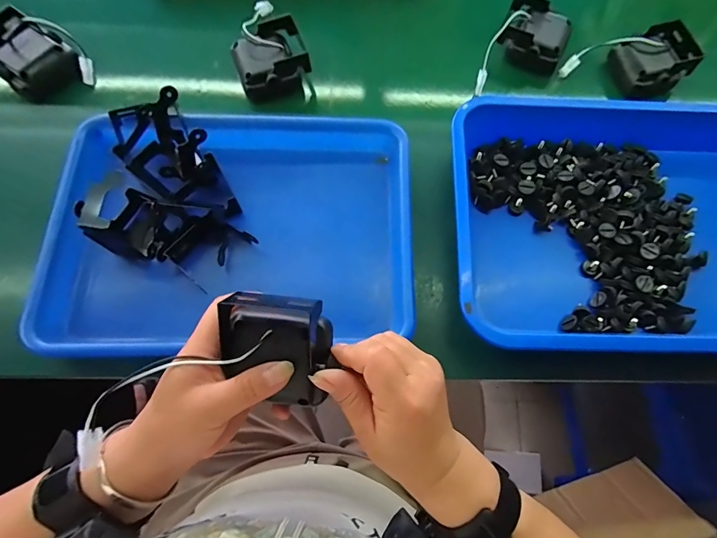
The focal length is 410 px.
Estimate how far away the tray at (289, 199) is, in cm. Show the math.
Opposite edges: (42, 239), (411, 239)
Real size: about 35.7 cm
Apparent size = 411 - 42 = 369 px
Distance = focal length * real size / apparent size = 410 * 35.7 / 369 = 39.7 cm
